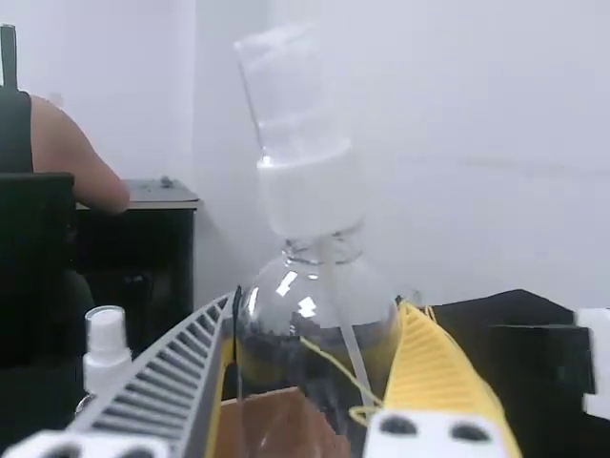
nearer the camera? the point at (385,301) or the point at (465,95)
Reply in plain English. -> Pretty sure it's the point at (385,301).
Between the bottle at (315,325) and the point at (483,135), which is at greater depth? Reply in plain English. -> The point at (483,135), I'd say.
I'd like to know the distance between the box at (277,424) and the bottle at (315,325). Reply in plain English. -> The distance is about 1.2 in.
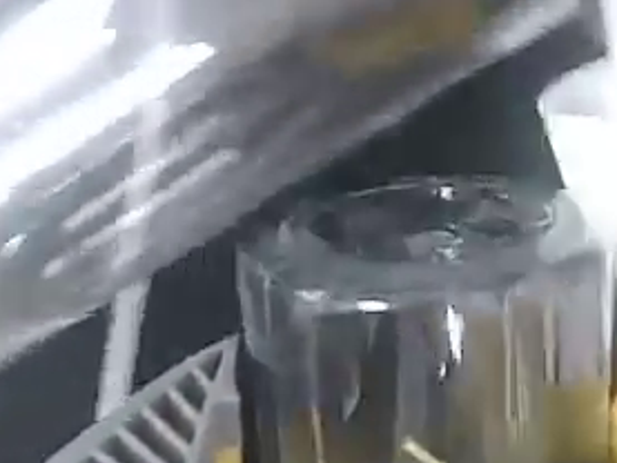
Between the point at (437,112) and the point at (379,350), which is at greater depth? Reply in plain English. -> The point at (437,112), I'd say.
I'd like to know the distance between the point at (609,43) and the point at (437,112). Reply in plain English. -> The distance is about 0.9 in.
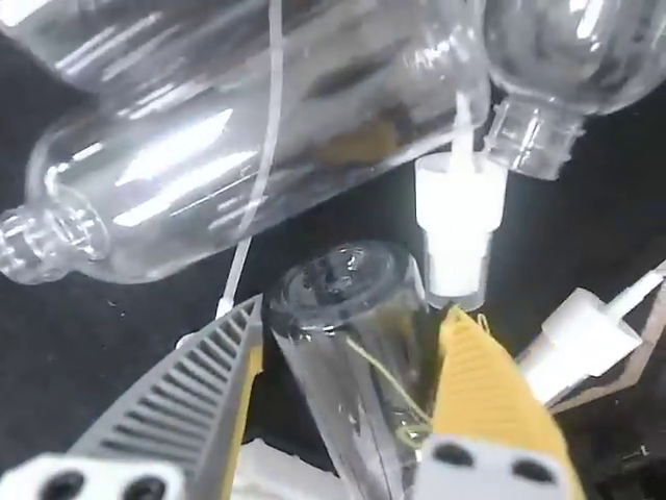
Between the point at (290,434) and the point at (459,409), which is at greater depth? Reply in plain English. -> The point at (290,434), I'd say.
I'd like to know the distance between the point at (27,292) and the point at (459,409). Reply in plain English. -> The distance is about 5.3 in.
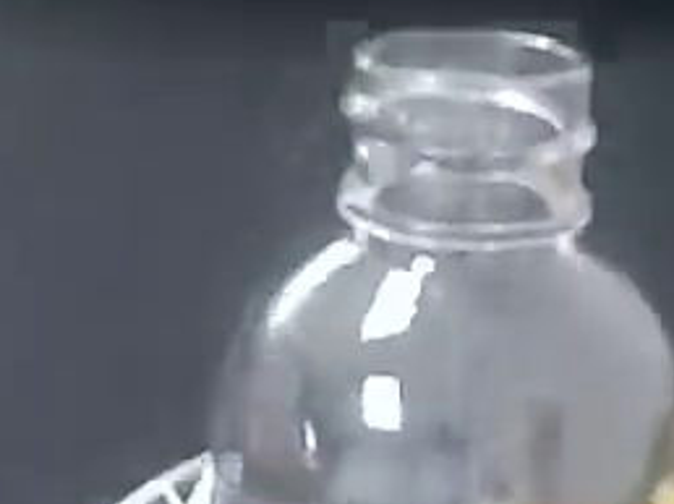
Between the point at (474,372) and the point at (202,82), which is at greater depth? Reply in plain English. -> The point at (202,82), I'd say.
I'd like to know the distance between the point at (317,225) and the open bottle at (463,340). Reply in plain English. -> The distance is about 12.3 in.
